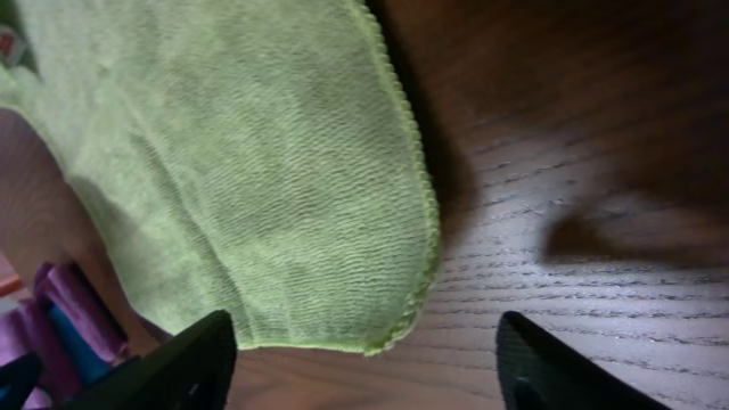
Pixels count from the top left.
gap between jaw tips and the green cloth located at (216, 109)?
11.4 cm
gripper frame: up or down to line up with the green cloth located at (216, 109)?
up
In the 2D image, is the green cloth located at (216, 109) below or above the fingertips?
above
